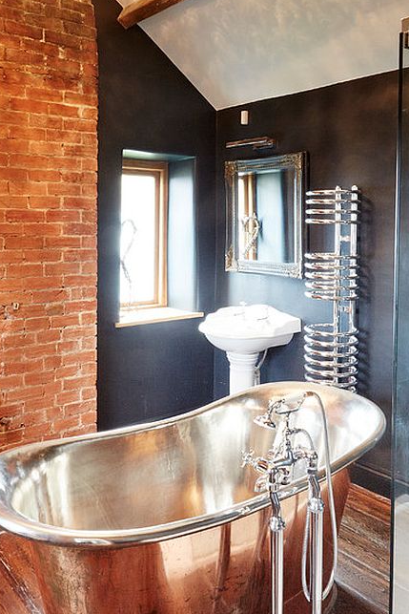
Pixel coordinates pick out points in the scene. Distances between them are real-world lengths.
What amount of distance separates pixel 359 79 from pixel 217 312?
161cm

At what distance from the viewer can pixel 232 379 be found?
147 inches

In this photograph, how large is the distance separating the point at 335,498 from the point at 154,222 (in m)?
2.37

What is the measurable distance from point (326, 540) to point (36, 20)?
2916mm

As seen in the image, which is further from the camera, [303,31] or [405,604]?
[303,31]

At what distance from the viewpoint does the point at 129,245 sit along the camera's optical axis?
3982 mm

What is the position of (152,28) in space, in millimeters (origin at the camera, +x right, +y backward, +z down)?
(-332, -3432, -1789)

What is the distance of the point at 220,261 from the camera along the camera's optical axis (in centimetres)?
412

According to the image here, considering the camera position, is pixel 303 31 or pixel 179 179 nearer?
pixel 303 31

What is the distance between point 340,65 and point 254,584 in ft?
8.28

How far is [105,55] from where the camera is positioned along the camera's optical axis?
3.32 m

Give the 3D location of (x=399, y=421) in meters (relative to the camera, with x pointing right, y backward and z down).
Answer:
(0.59, -1.87, 0.34)

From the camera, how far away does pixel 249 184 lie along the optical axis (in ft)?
12.5

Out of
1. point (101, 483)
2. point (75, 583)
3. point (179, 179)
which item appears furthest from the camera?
point (179, 179)

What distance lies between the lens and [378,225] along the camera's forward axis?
3153 millimetres

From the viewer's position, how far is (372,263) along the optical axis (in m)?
3.21

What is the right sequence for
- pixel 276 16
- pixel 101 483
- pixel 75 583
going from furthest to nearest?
pixel 276 16 → pixel 101 483 → pixel 75 583

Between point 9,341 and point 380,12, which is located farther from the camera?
point 9,341

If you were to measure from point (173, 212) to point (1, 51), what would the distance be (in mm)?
1709

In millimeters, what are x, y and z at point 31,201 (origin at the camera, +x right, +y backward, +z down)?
(-963, -3068, -585)

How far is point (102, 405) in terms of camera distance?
3657mm

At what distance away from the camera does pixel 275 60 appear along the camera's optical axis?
325 cm

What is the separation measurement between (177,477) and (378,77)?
226 centimetres
